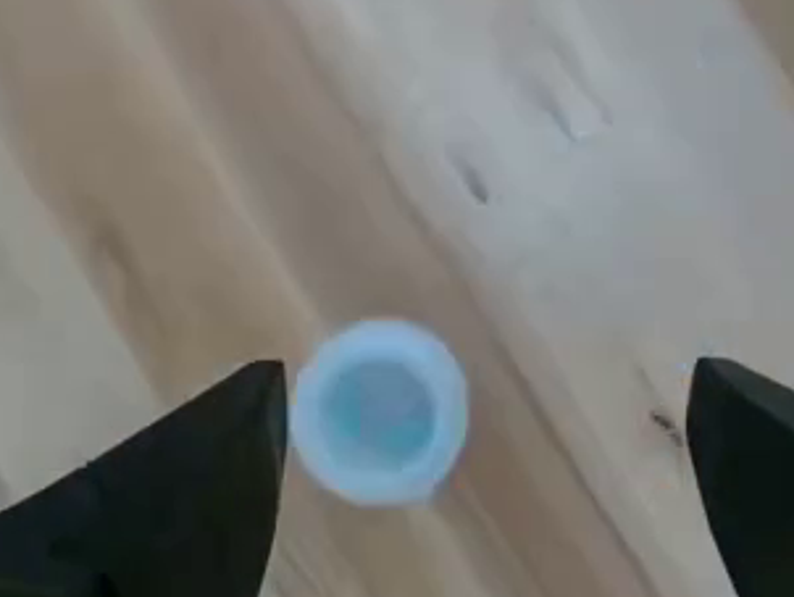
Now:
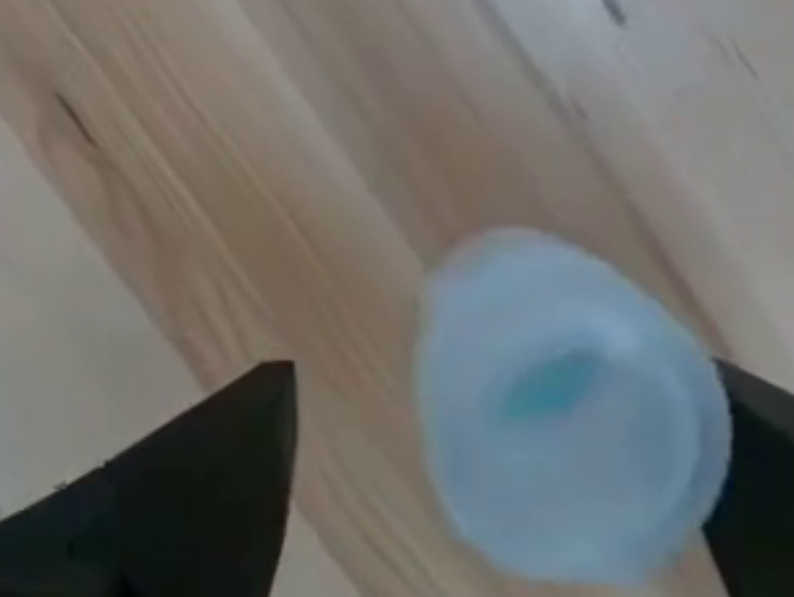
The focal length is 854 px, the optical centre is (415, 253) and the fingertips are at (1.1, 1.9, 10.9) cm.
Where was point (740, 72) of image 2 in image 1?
[566, 239]
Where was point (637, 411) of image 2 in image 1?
[416, 403]
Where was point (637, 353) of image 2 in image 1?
[423, 366]
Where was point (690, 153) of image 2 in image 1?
[531, 294]
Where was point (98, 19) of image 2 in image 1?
[137, 178]
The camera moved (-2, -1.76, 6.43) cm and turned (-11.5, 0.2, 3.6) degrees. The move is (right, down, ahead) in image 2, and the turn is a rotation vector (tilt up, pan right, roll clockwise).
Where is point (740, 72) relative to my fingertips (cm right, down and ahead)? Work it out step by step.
In image 1: (566, 239)
Lens distortion: small
With the camera's turn undone = (566, 239) rotated by (11.5, -0.2, -3.6) degrees = (560, 55)
Parallax in x = 560 - 740 = -180 px
Pixels from centre = 560 - 415 = 145 px
Depth = (focal length * move right - pixels from centre * move ahead) / parallax = (854 * (-2) - 145 * 6.43) / (-180) = (-1708 - 932.35) / (-180) = -2640.35 / (-180) = 14.7 cm
Right of the camera = (x - centre x) * depth / focal length = (740 - 415) * 14.7 / 854 = 5.6 cm
Down from the camera = (y - centre y) * depth / focal length = (72 - 253) * 14.7 / 854 = -3.1 cm
Offset = (right, down, depth) - fingertips = (5.6, -3.1, 14.7) - (1.1, 1.9, 10.9) = (4.5, -5.0, 3.8) cm
If I closed now, would that point be between the fingertips? no
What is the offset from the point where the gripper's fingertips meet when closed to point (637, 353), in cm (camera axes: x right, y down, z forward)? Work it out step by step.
In image 1: (423, 366)
Lens distortion: small
With the camera's turn undone = (423, 366) rotated by (11.5, -0.2, -3.6) degrees = (422, 193)
Parallax in x = 422 - 637 = -215 px
Pixels from centre = 422 - 415 = 7 px
Depth = (focal length * move right - pixels from centre * move ahead) / parallax = (854 * (-2) - 7 * 6.43) / (-215) = (-1708 - 45.01) / (-215) = -1753.01 / (-215) = 8.2 cm
Right of the camera = (x - centre x) * depth / focal length = (637 - 415) * 8.2 / 854 = 2.1 cm
Down from the camera = (y - centre y) * depth / focal length = (353 - 253) * 8.2 / 854 = 1.0 cm
Offset = (right, down, depth) - fingertips = (2.1, 1.0, 8.2) - (1.1, 1.9, 10.9) = (1.0, -0.9, -2.7) cm
If I closed now, would that point be between the fingertips? maybe
